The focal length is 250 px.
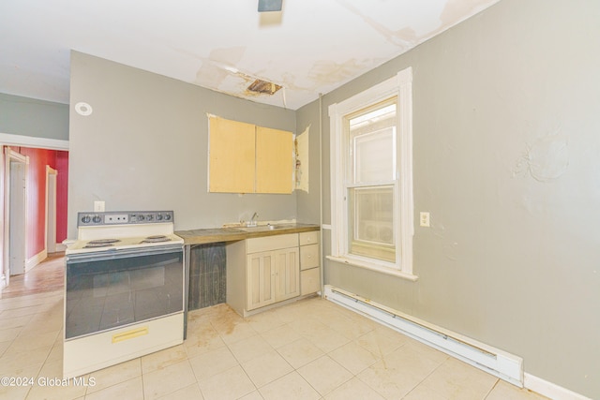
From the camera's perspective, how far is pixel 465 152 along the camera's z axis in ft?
6.12

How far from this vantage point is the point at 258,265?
8.66ft

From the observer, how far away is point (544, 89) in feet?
4.98

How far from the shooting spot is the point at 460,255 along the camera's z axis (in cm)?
189

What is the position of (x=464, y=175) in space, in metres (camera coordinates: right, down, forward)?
(1.24, -0.18, 1.87)

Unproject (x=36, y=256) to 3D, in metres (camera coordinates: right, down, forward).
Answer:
(-4.80, 1.02, 4.50)

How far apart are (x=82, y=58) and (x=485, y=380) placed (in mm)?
4051

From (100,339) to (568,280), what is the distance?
3.05 meters

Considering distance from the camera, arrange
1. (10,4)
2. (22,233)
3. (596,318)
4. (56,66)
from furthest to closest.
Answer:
1. (22,233)
2. (56,66)
3. (10,4)
4. (596,318)

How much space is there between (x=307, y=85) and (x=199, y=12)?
4.50ft

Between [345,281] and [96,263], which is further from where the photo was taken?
[345,281]

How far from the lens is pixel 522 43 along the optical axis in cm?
160

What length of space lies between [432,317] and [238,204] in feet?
7.70

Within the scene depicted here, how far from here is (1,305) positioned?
9.09 ft

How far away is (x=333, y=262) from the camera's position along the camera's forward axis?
119 inches

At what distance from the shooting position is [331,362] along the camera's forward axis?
1.83 m

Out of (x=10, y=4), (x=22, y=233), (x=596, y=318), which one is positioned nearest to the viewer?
(x=596, y=318)

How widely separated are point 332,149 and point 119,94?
7.42 feet

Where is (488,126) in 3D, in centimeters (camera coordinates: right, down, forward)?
(133, -52, 174)

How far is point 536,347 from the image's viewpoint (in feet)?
5.07

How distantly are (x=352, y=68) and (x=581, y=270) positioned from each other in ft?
7.64

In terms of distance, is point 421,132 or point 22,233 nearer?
point 421,132
